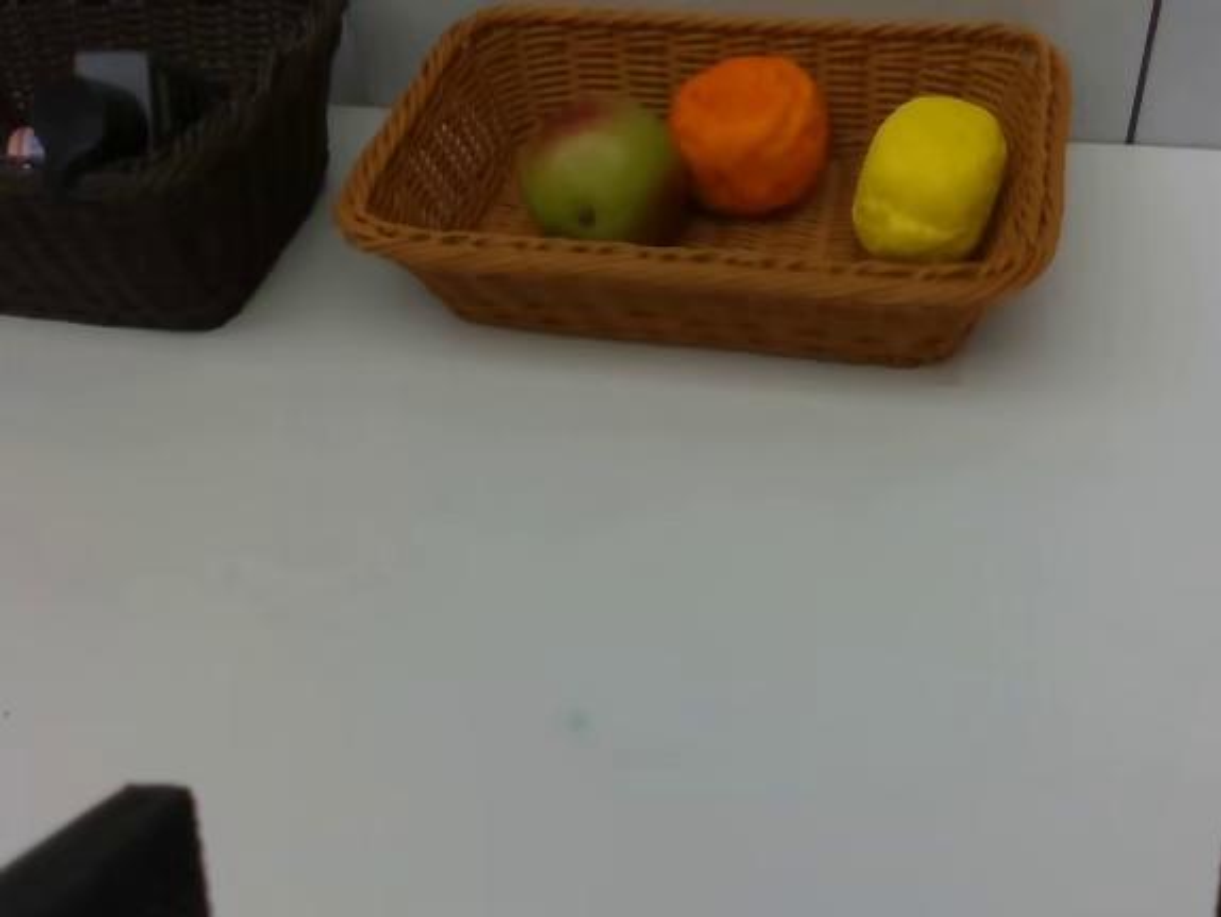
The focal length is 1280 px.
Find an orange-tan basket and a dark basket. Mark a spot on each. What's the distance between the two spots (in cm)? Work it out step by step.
Orange-tan basket: at (703, 298), depth ≈ 52.1 cm
Dark basket: at (149, 256), depth ≈ 54.7 cm
Gap in the image plane ≈ 23.4 cm
Depth gap = 54.7 - 52.1 = 2.6 cm
Total distance = √(gap in the image plane² + depth gap²) = √(23.4² + 2.6²) = 23.5 cm
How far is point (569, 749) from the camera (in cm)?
43.6
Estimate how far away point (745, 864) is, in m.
0.402
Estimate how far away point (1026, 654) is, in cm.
44.6
